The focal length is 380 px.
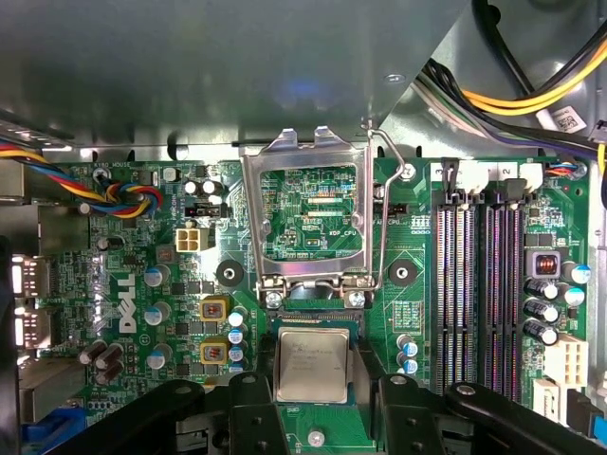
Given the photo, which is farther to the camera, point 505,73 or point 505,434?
point 505,73

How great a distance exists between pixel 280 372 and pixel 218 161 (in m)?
0.093

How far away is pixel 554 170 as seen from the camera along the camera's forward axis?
14.8 cm

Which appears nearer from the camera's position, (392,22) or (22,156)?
(392,22)

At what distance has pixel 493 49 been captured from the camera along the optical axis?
0.167 m

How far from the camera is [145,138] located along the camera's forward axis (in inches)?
6.19

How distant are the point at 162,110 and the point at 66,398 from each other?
0.125 meters

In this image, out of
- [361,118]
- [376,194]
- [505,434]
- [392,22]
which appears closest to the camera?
[392,22]

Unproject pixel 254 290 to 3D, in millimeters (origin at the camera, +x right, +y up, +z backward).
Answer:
(-20, -24, -164)

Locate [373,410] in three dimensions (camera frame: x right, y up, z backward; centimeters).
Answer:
(2.1, -5.3, -11.2)

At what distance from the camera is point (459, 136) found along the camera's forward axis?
16.7 centimetres

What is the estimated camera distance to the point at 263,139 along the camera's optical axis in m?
0.161

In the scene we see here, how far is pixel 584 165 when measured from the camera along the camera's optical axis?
15.6cm

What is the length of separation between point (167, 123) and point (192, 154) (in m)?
0.039

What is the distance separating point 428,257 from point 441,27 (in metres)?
0.109

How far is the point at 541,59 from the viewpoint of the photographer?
6.58 inches

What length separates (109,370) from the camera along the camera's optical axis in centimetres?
15.9

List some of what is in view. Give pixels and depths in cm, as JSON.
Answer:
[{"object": "socket", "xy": [318, 319], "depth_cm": 16.1}, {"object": "cpu", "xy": [312, 365], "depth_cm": 15.7}]
